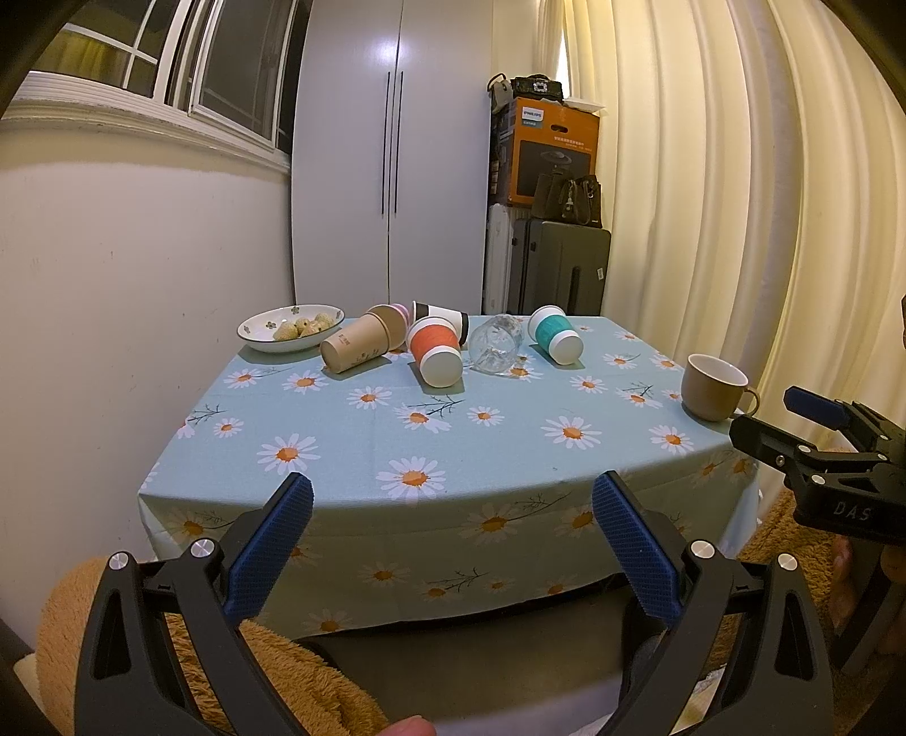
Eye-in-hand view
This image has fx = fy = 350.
With depth measured from the camera, does `depth(the brown mug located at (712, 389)) > depth(the teal-banded cup located at (552, 330))` hold?
Answer: no
If a lamp at the camera lit two equally pale objects, which would get more light, the brown mug or the teal-banded cup located at (552, 330)?
Answer: the brown mug
Rotate this picture by 180°. Which side is the brown mug on relative to the orange-banded cup located at (432, 341), left or right?
Answer: left
The gripper is over the brown paper cup located at (363, 341) and must go to the teal-banded cup located at (552, 330). Which way across the image should it move, left or right?
Answer: right
If this photo were flipped left-to-right, would the brown mug appear to the left or right of the teal-banded cup located at (552, 330)?
Answer: left
